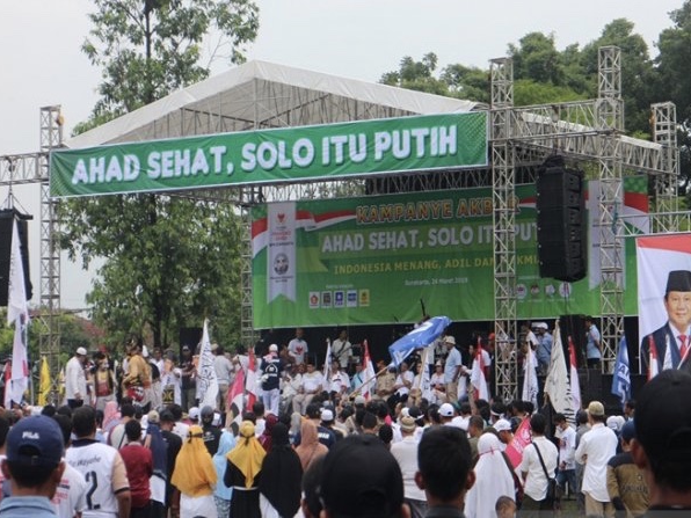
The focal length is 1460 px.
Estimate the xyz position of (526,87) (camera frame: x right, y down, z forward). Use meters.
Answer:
(5.63, -5.32, 45.19)

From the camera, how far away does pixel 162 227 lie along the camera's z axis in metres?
33.4

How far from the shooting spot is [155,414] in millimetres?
14178

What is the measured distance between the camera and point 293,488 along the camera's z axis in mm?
12975

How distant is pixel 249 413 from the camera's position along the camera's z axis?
49.2ft

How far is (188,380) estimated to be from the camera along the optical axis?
25.8 meters

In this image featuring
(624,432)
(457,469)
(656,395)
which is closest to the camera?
(656,395)

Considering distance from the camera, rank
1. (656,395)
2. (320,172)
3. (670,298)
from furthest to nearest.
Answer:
(320,172) → (670,298) → (656,395)

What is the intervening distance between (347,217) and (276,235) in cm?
177

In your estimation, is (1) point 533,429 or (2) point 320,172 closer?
(1) point 533,429

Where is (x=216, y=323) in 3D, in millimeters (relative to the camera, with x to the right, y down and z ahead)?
(-3371, 1693, 38071)

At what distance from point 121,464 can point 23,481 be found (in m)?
4.79

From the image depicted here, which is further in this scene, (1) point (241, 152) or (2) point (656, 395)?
(1) point (241, 152)

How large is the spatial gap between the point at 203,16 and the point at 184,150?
1012 centimetres

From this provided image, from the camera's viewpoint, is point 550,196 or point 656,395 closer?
point 656,395

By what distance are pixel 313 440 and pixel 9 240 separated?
624 inches

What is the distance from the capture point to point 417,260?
28361 mm

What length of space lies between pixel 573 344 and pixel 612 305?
179 centimetres

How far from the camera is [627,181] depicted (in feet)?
87.7

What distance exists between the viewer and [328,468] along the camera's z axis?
13.9 feet

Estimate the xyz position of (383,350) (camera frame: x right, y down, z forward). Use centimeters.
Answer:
(75, 182, 2890)

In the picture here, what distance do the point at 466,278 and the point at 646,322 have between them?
7114mm

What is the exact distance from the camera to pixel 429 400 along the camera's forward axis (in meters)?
22.6
